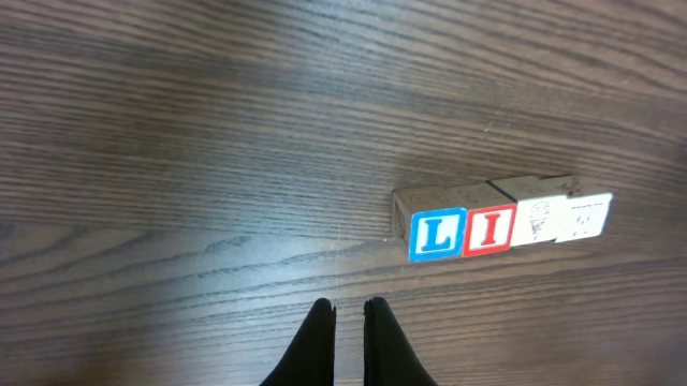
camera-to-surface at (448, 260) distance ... 0.23 m
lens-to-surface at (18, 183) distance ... 0.16 m
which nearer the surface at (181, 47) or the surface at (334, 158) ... the surface at (181, 47)
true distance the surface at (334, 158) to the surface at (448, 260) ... 0.11 m
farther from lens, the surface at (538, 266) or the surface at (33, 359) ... the surface at (538, 266)
